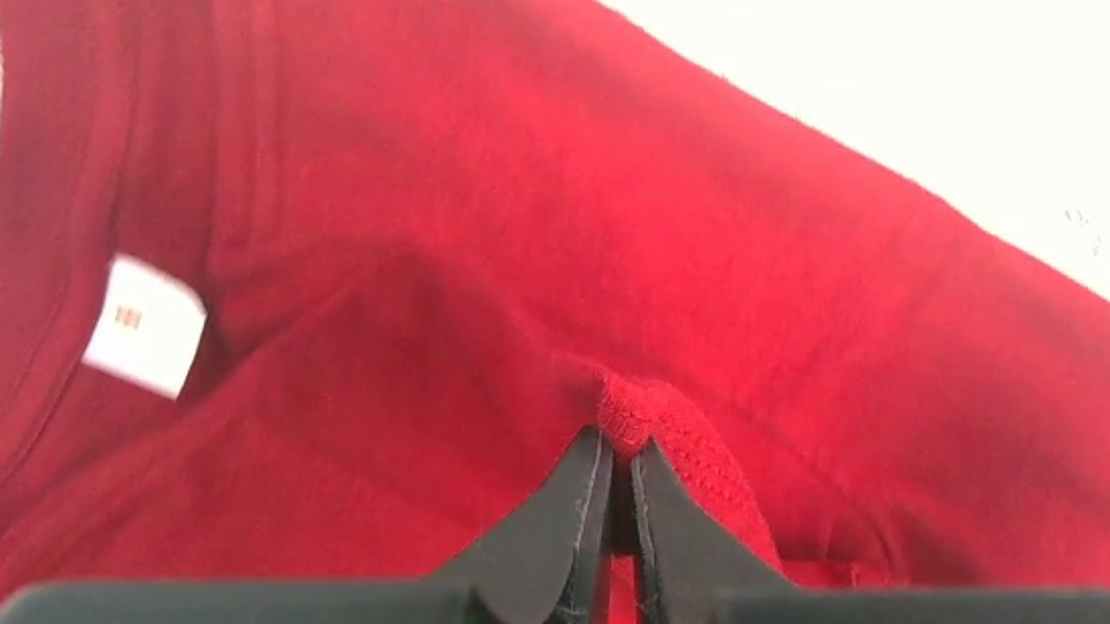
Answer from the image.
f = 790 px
Query: The white label: which way does the red cloth @ x=471, y=225 have to move to get there, right or left?
Result: left
Query: Which way, up or down in the image, would the white label have to slide to end up at the red cloth @ x=471, y=225?
Result: up
Query: Is the white label over 5 centimeters wide? (yes/no)
Result: no
